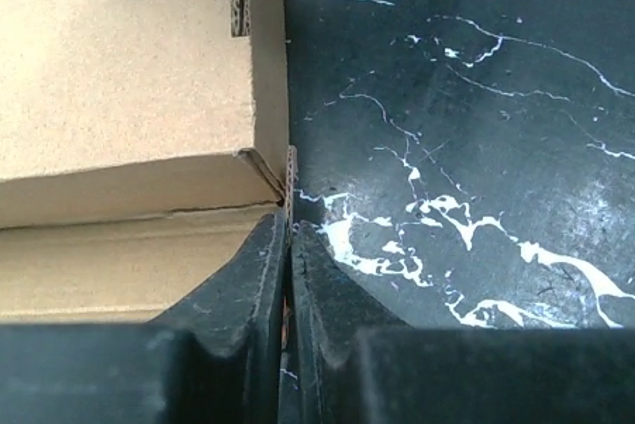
Estimate the distance from the fingertips to the box located at (71,104). -> Approx. 2.6 inches.
